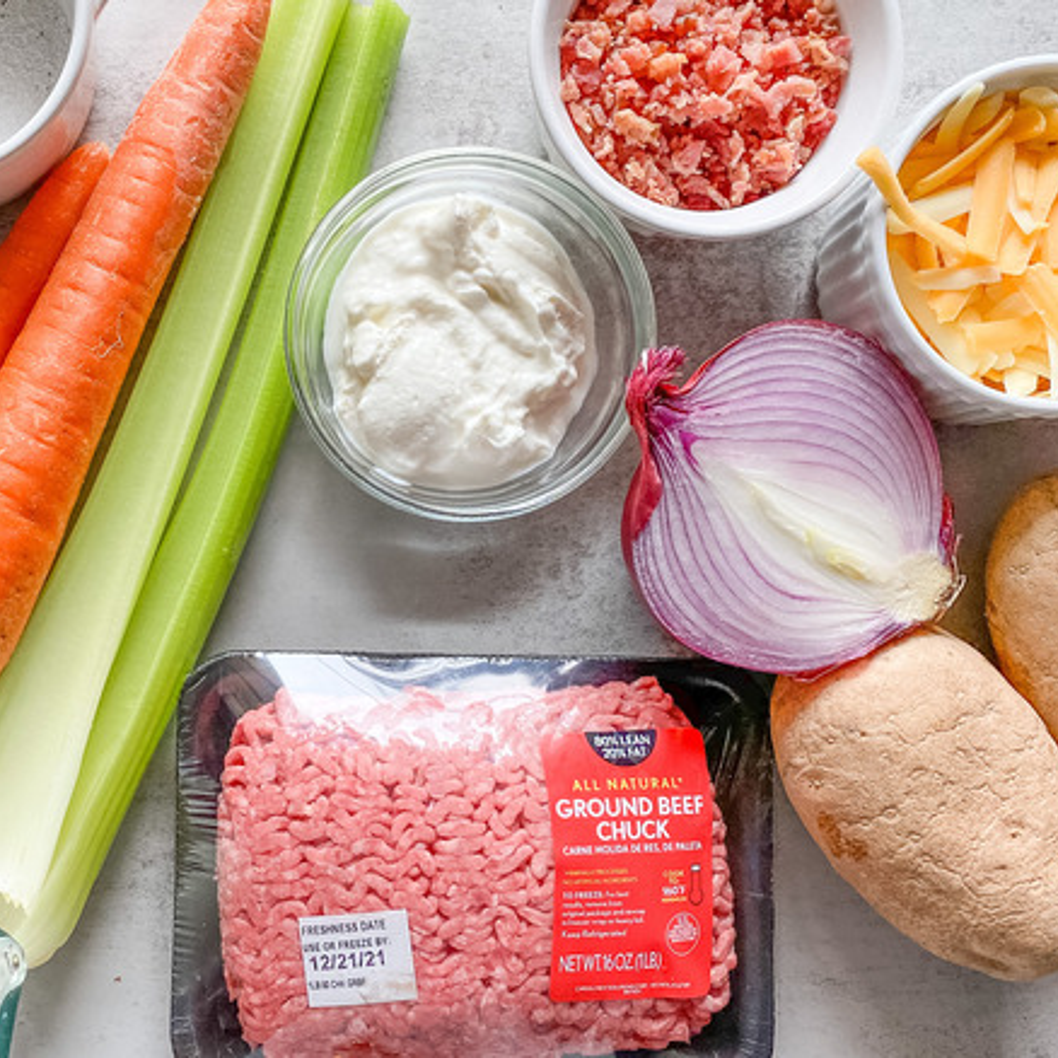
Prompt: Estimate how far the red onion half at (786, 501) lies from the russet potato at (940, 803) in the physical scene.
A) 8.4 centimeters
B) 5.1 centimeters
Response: A

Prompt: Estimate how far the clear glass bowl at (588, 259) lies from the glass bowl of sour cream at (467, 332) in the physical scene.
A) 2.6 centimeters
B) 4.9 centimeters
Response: B

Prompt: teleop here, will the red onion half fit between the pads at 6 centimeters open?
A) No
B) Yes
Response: A

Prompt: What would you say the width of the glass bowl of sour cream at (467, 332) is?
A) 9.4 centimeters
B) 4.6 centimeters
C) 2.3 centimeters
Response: A

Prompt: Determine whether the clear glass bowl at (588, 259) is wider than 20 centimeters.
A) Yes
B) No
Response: B

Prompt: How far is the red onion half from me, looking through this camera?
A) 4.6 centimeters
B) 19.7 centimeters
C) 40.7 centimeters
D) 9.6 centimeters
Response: C

